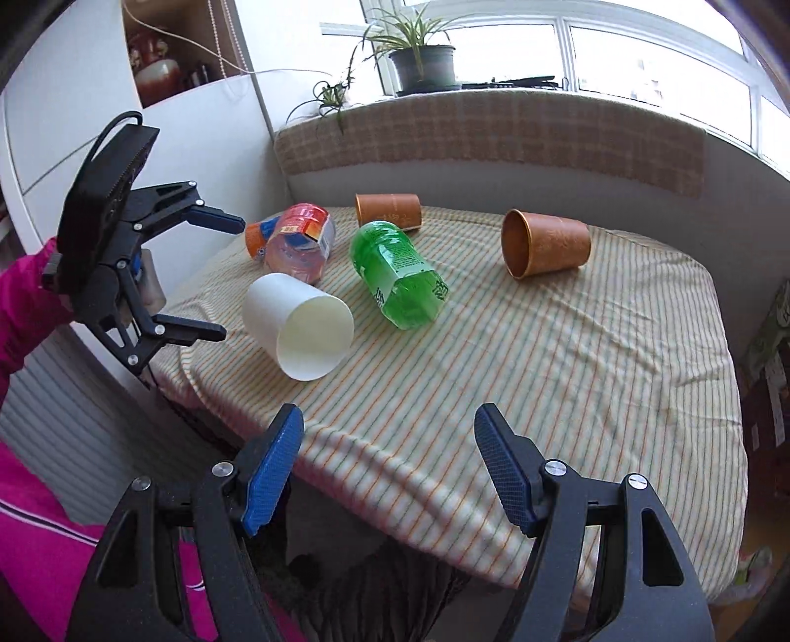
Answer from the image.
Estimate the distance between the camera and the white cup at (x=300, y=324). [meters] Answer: about 0.222 m
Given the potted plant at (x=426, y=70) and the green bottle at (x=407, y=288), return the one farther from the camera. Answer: the potted plant
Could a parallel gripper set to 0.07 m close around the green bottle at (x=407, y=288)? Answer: yes
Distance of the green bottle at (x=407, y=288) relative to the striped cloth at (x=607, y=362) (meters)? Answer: about 0.179 m
